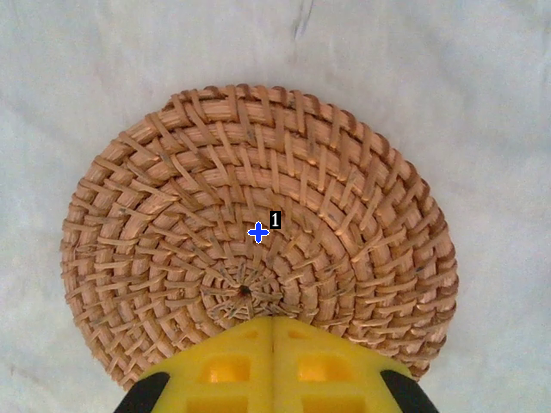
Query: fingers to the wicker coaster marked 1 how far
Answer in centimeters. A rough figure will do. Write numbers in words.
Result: Three centimetres
